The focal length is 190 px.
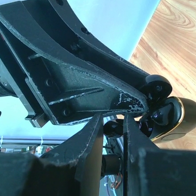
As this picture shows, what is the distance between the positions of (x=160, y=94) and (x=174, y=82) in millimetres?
358

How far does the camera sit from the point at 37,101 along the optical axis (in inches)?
6.70

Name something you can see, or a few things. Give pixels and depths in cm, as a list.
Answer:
- tiny black earbud (112,128): 14.4 cm
- case (186,116): 12.1 cm

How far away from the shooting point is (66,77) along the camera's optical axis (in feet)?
0.509

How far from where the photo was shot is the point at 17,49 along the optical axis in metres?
0.144

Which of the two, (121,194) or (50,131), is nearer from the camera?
(121,194)

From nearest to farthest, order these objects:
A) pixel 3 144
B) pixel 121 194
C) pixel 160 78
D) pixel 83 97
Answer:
pixel 160 78, pixel 83 97, pixel 121 194, pixel 3 144

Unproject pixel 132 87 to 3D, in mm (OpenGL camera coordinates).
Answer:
(25, 8, -136)

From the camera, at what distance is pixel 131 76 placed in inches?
6.04

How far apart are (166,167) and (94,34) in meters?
0.659

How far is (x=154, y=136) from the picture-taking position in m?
0.137

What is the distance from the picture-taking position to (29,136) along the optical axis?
2.874 feet

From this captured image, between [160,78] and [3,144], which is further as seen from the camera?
[3,144]

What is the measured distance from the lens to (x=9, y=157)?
1.41 inches

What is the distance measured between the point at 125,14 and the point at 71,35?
529 millimetres

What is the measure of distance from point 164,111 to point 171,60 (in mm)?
390

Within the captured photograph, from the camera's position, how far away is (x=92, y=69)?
140mm

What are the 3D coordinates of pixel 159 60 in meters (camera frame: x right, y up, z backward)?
(0.172, 0.104, -0.516)
